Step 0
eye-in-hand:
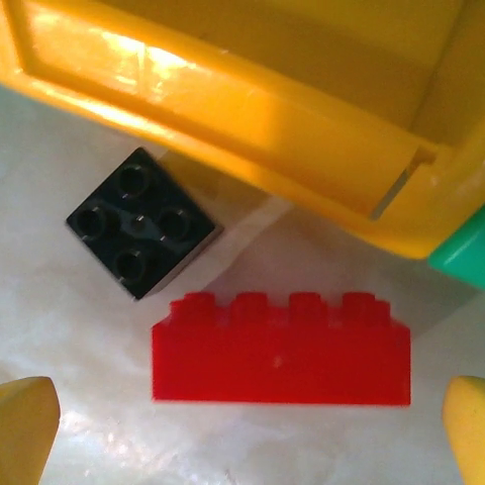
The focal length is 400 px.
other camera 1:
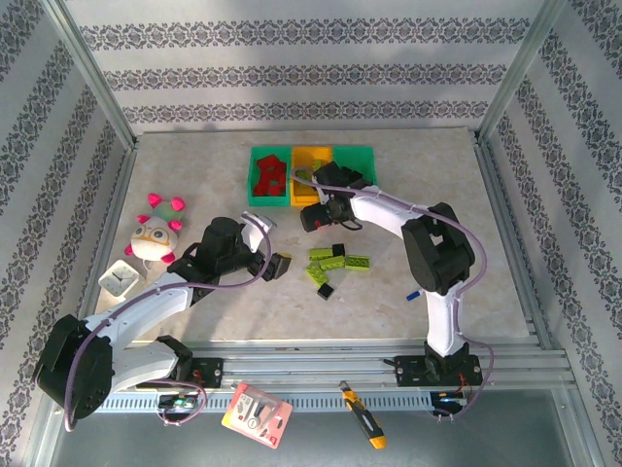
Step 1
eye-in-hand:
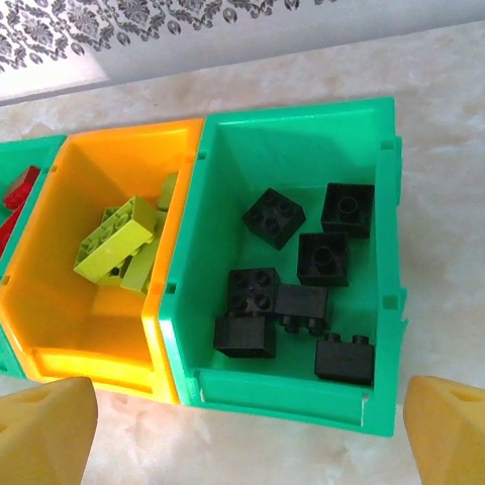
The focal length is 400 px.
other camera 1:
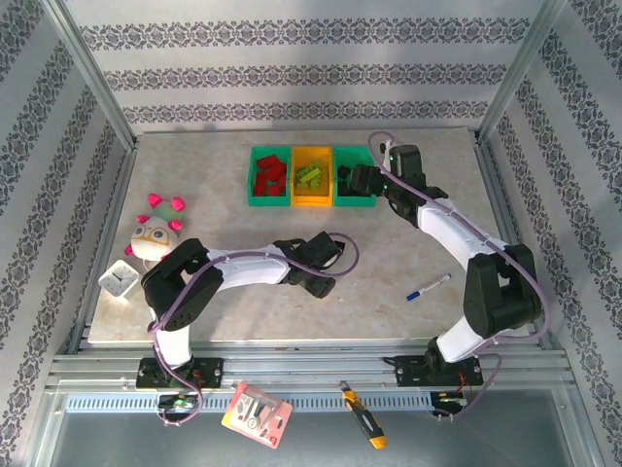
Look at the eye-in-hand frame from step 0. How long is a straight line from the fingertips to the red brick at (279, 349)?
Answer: 0.013 m.
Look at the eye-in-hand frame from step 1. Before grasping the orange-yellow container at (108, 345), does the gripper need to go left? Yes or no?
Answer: Yes.
